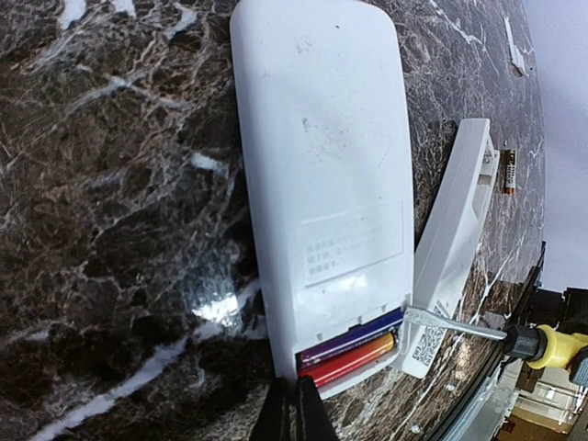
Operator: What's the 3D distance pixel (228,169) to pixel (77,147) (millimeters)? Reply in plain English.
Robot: Pixel (228,169) and pixel (77,147) are 40 millimeters apart.
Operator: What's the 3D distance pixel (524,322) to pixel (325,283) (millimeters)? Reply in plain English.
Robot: Pixel (524,322) and pixel (325,283) are 512 millimeters apart.
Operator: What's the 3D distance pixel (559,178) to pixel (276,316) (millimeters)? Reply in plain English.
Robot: Pixel (559,178) and pixel (276,316) are 688 millimeters apart.
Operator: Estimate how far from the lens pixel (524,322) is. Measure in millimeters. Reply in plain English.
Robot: The distance between the lens and pixel (524,322) is 397 millimeters.
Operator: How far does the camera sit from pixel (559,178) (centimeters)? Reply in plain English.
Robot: The camera is separated from pixel (559,178) by 46.8 centimeters.
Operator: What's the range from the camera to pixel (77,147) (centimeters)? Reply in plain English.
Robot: From the lens, pixel (77,147) is about 6.0 centimeters away.
